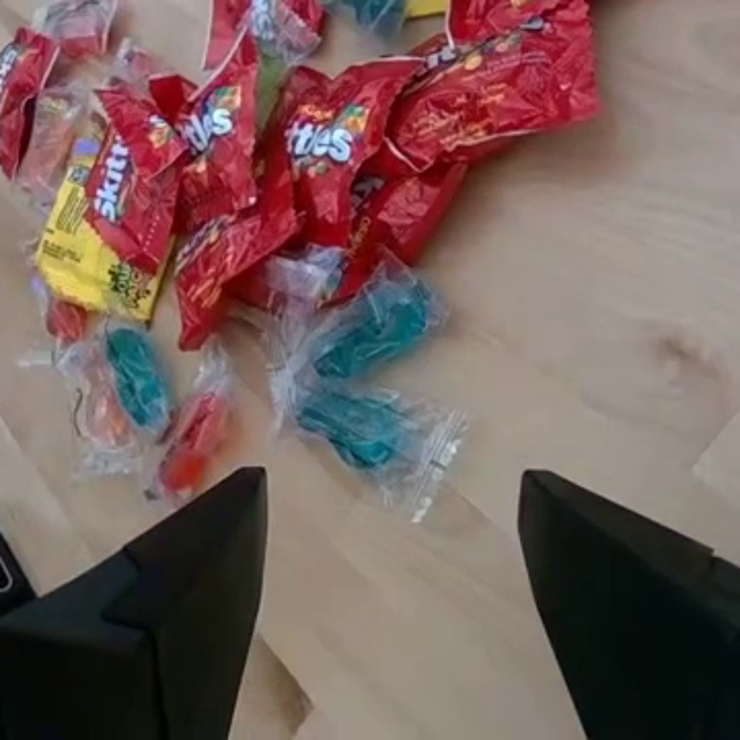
Judging from the image, the teal sweet located at (140, 381) is about 5 centimetres long.
